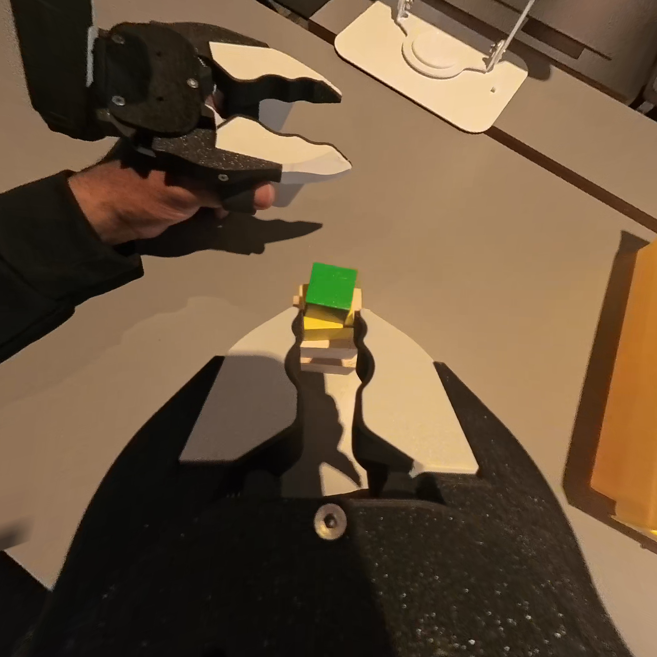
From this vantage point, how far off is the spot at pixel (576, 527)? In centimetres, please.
About 22.7 cm.
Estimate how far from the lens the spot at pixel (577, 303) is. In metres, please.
0.284 m from the camera.
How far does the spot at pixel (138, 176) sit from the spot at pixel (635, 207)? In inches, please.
I'd say 20.1 in.
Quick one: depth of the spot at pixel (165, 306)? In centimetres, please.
It's 24.7 cm away.
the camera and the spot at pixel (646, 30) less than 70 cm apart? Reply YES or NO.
NO.
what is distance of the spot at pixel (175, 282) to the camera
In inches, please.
10.0 in, roughly.
